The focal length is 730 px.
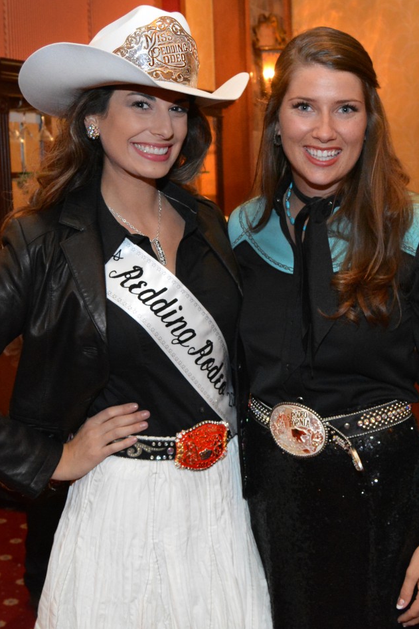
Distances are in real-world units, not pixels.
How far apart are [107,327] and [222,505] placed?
16.7 inches

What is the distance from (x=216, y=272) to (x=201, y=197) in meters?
0.28

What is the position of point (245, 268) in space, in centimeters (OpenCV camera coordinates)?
(8, -10, 156)

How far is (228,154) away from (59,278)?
3.95 metres

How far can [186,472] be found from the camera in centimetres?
142

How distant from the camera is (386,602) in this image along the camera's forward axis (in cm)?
135

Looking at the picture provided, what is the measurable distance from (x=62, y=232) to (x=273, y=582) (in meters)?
0.80

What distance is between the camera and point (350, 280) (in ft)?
4.42

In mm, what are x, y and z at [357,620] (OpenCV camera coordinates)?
(278, 574, 1363)

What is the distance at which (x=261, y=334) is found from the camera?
145cm

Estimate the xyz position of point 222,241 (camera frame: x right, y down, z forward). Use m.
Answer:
(0.03, -0.16, 1.59)

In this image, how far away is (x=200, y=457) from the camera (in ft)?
4.71

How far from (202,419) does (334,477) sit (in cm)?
29

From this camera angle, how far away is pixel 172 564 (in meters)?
1.38

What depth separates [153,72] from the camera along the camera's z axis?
1.41 metres

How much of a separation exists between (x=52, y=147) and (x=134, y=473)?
2.34 feet

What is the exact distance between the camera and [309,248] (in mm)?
1405

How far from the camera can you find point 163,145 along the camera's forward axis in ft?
4.75
